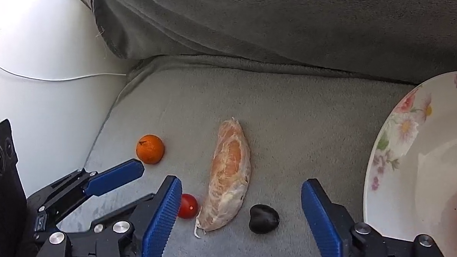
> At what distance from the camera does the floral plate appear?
Looks like 0.128 m.
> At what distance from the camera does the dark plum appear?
Looks like 0.166 m.
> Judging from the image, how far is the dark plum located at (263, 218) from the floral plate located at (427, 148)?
I get 0.135 m.
